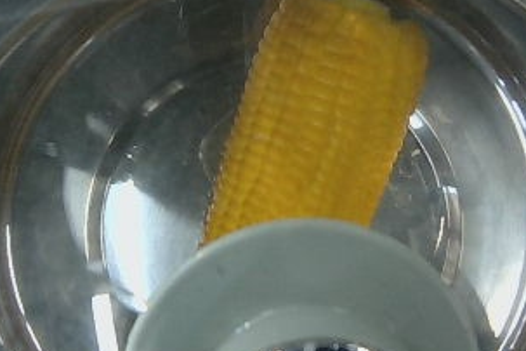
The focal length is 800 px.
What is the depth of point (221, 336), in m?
0.148
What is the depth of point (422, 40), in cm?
23.4
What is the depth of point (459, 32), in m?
0.244
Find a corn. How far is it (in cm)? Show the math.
Pixel: (339, 68)
Endpoints: (240, 105), (396, 153)
Size in pixels = √((396 − 240)² + (153 − 105)²) = 163 px
True size ≈ 4.8 cm
Distance = focal length × true size / size in pixels = 800 × 4.8 / 163 = 23.6 cm
